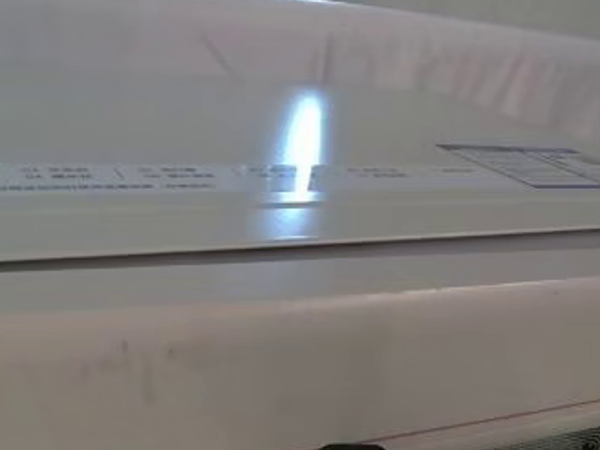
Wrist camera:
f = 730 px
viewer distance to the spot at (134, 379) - 16.1 centimeters.
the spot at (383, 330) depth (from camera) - 17.6 centimeters.
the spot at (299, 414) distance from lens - 17.5 centimeters.
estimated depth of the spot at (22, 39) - 42.8 centimeters.
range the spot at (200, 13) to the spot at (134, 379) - 36.6 centimeters.
